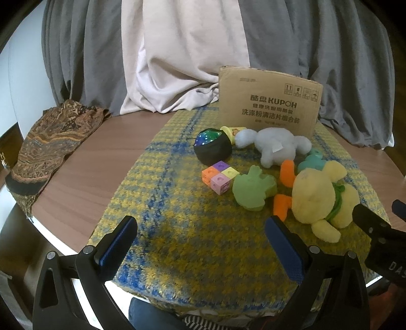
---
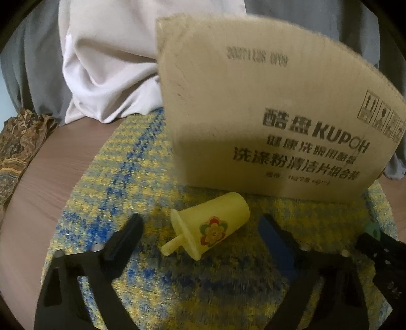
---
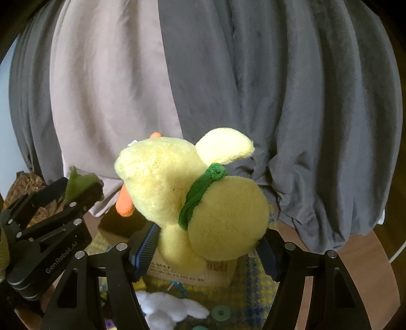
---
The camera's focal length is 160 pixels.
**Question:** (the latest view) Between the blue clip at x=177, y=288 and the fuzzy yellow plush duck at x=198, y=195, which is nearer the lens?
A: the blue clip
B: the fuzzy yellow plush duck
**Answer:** B

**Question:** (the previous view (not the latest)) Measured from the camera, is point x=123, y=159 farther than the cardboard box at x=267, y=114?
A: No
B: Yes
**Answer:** B

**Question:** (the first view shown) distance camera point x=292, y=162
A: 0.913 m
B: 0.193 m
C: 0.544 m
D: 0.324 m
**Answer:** B

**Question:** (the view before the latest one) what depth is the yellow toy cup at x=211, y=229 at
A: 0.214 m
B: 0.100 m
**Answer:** B

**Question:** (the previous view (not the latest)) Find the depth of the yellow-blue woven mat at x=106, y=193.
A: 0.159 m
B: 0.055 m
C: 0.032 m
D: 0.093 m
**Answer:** A

